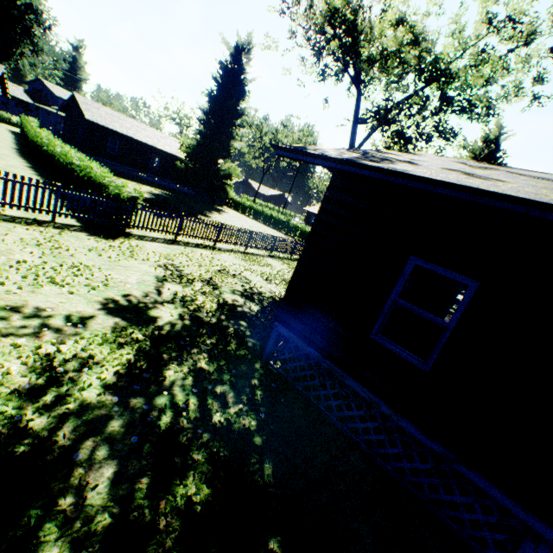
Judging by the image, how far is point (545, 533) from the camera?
343 cm

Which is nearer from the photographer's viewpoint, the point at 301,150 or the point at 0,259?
the point at 301,150

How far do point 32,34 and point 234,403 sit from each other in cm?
4985

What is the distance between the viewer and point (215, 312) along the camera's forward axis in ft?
26.5

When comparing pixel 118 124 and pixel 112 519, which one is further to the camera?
pixel 118 124

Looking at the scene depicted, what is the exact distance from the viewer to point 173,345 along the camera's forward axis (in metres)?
5.91

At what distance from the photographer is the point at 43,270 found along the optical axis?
6.91 m

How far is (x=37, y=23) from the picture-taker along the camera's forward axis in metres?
32.1

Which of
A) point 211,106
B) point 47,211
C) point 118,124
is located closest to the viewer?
point 47,211

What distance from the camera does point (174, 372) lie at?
514 cm

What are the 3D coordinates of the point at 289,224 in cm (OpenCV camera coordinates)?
(170, -710, 3756)

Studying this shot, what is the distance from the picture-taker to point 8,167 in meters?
15.8

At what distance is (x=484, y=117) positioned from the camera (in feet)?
50.1

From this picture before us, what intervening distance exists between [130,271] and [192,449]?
6.41 meters

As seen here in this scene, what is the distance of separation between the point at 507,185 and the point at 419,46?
1866 centimetres

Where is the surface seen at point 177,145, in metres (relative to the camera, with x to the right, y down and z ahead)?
(-14.02, -18.55, 39.19)

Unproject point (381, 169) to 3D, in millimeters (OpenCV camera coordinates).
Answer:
(1399, -1422, 3686)

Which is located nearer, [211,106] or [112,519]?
[112,519]

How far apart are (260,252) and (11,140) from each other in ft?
92.1

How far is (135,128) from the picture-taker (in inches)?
1350

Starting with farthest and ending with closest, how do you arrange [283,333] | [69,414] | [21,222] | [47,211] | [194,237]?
1. [194,237]
2. [47,211]
3. [21,222]
4. [283,333]
5. [69,414]

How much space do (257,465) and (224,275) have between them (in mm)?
8147

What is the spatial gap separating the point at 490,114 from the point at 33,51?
4908cm
